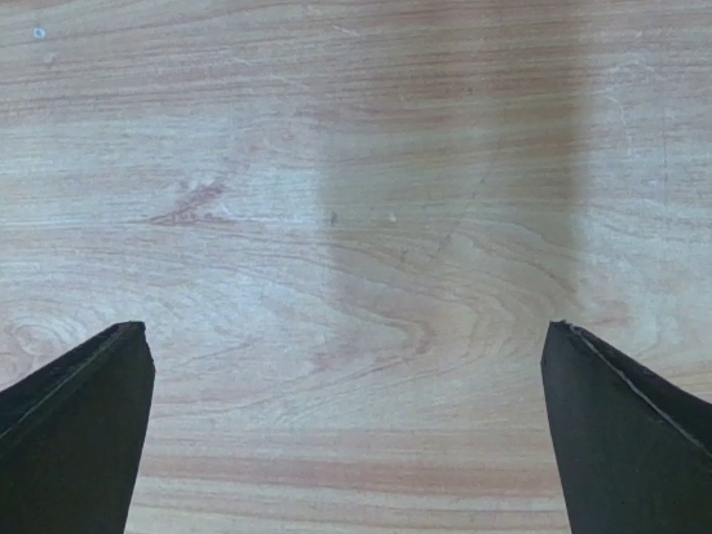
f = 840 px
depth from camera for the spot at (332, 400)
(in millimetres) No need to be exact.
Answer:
229
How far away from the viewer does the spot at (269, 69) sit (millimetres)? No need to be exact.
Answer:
207
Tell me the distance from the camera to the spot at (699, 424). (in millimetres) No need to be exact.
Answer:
96
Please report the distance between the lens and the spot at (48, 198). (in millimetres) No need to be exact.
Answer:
226
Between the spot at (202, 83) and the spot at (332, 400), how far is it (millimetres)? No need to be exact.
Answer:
91
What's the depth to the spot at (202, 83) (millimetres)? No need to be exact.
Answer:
211
